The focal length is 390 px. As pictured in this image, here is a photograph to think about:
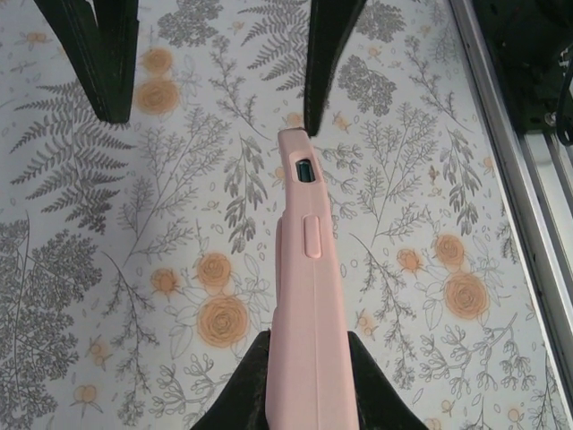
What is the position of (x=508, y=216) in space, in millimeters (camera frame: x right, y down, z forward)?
(207, 1, 353)

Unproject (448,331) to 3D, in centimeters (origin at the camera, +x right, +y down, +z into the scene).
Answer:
(13.4, 9.6, 31.3)

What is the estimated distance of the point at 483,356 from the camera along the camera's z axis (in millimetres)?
308

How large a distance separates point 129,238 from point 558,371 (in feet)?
1.207

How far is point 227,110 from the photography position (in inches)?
14.42

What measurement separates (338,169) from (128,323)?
8.52 inches

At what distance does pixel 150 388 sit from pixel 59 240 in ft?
0.450

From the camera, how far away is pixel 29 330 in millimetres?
290

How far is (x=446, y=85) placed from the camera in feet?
1.304

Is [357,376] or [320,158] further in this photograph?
[320,158]

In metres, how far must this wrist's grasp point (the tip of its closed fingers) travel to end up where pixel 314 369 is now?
0.028

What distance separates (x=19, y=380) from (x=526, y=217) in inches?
17.19

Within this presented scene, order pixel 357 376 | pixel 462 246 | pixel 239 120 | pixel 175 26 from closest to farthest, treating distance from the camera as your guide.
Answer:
pixel 357 376 < pixel 462 246 < pixel 239 120 < pixel 175 26

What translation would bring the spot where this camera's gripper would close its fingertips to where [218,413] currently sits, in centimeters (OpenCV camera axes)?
(-1.5, -0.5, -3.8)

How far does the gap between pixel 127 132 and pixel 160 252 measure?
0.382 feet

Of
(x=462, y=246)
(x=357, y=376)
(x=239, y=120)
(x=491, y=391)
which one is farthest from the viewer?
(x=239, y=120)

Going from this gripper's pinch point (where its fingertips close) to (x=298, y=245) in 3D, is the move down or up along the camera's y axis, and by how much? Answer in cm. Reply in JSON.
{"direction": "up", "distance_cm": 2.7}

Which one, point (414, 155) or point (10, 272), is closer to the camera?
point (10, 272)

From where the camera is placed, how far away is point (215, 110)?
365mm

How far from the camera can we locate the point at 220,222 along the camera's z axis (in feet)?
1.079

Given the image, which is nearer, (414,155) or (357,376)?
(357,376)

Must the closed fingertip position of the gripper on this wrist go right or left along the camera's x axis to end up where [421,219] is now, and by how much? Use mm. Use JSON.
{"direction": "right", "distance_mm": 116}

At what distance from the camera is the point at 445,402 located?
29.4 centimetres

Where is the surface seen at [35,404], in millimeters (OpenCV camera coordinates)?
(-175, 132, 274)

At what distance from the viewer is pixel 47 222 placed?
0.318 metres

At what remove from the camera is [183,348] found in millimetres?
294

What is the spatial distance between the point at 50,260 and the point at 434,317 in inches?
12.27
